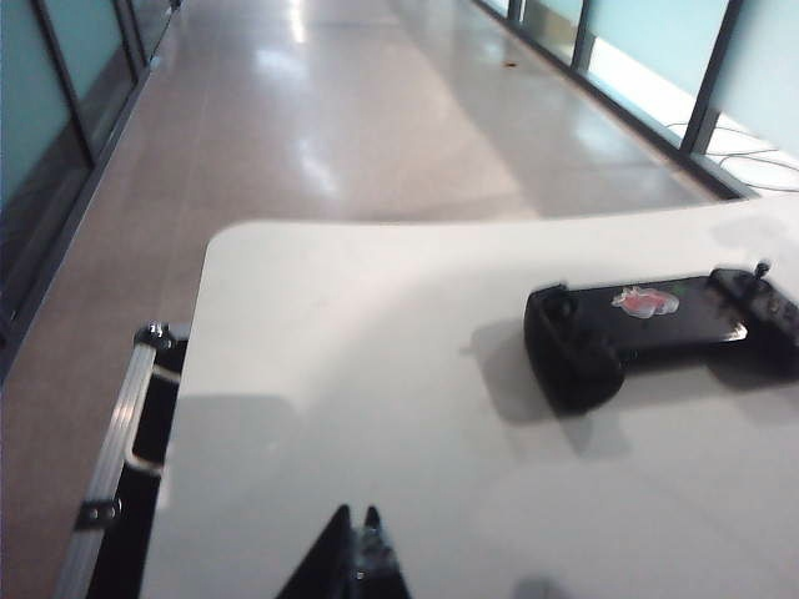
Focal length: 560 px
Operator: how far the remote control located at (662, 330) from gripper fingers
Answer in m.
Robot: about 0.397 meters
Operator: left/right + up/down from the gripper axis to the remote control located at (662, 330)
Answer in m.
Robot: right 0.200 meters / down 0.151 meters
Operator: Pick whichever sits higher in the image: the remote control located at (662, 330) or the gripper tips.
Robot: the remote control located at (662, 330)
